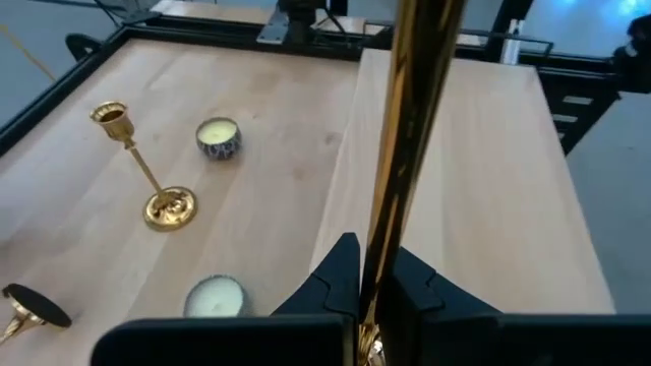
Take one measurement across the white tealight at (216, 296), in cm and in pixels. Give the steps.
Real span ≈ 5.5 cm
Edges: (188, 296), (243, 296)
Span in pixels = 243 - 188 = 55 px
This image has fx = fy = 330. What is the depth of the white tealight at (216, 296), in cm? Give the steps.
Distance = focal length · real span / span in pixels = 330 · 5.5 / 55 = 33.0 cm
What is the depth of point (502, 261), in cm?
22.6
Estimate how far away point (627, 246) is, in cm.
132.8
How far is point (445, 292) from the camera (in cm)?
6.5
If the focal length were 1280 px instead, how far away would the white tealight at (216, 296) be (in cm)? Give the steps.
Distance = focal length · real span / span in pixels = 1280 · 5.5 / 55 = 128.0 cm
